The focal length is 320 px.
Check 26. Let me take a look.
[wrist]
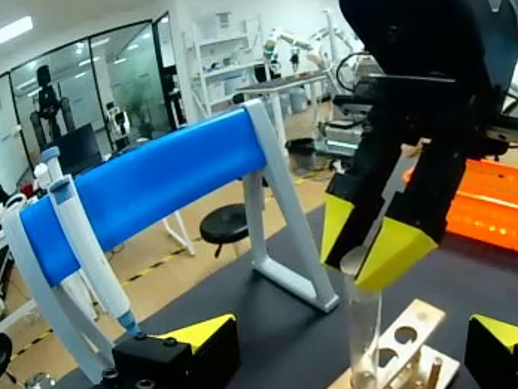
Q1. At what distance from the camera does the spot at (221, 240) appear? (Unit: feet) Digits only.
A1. 4.7

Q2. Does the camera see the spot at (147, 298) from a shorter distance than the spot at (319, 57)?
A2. yep

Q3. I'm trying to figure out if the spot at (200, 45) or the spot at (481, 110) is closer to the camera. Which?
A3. spot at (481, 110)

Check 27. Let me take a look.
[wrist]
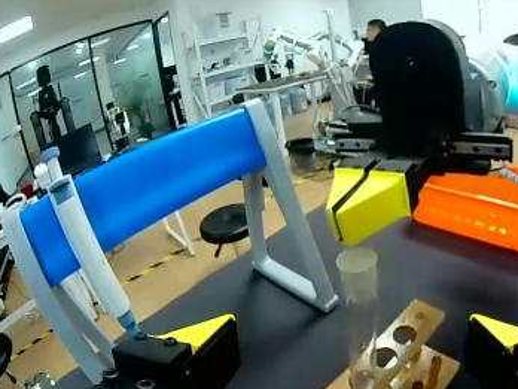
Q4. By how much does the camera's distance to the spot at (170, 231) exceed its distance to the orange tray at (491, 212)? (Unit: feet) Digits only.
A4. 6.2

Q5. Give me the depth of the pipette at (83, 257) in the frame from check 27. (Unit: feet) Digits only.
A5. 0.7

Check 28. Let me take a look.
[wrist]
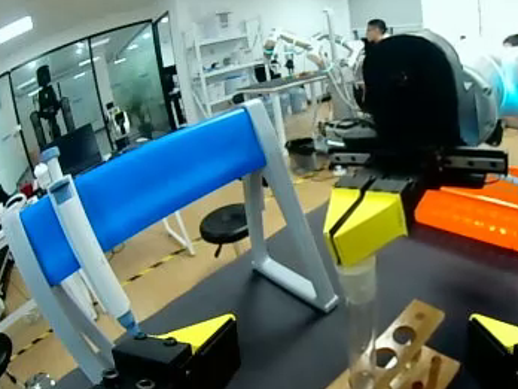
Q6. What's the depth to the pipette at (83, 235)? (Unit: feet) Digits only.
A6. 0.7

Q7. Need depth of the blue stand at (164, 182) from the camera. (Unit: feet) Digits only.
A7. 1.0

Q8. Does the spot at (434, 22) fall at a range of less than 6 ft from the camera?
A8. nope

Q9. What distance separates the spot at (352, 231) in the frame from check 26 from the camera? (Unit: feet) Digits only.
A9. 0.5

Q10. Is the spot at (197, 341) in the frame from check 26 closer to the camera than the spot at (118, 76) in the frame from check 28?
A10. yep

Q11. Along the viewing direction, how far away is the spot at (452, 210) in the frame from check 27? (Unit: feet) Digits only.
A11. 1.4

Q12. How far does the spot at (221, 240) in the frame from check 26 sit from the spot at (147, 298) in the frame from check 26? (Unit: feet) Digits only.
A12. 2.4

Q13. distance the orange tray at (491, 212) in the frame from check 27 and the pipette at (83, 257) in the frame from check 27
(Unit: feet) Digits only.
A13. 1.7

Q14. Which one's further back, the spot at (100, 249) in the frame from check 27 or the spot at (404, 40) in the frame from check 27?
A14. spot at (100, 249) in the frame from check 27

